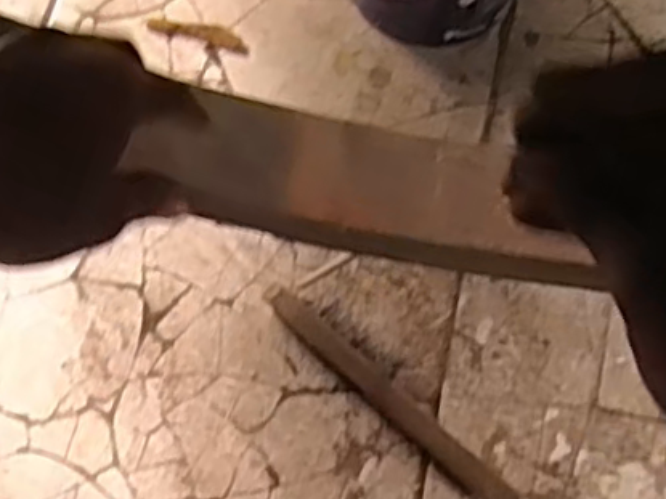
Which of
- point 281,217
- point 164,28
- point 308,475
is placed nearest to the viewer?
point 281,217

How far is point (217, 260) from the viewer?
2.436ft

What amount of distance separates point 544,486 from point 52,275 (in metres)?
0.41

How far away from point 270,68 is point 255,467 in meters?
0.34

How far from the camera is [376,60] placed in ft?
2.65

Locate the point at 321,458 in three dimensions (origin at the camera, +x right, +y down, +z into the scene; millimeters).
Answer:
(-9, 154, 692)

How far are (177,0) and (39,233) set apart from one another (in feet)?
1.85

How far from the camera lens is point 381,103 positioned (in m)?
0.80

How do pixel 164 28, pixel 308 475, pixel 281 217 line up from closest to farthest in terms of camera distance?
pixel 281 217 < pixel 308 475 < pixel 164 28

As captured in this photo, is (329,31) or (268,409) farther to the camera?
(329,31)

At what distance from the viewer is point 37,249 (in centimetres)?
30.7

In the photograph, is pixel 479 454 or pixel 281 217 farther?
pixel 479 454

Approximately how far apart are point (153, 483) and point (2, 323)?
0.569 feet

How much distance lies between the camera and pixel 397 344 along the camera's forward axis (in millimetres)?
720

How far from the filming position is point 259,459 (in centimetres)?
69.0

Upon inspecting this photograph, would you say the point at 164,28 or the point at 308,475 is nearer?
the point at 308,475

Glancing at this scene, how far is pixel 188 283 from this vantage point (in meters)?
0.74

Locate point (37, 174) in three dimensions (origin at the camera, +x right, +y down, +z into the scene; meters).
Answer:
(-0.096, -0.025, 0.298)

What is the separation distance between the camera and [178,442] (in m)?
0.69

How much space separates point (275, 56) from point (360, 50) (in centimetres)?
7.5

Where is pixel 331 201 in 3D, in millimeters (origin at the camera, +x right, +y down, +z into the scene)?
(-1, -25, 485)

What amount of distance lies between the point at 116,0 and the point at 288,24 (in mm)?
156

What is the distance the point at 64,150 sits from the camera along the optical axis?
0.31 m
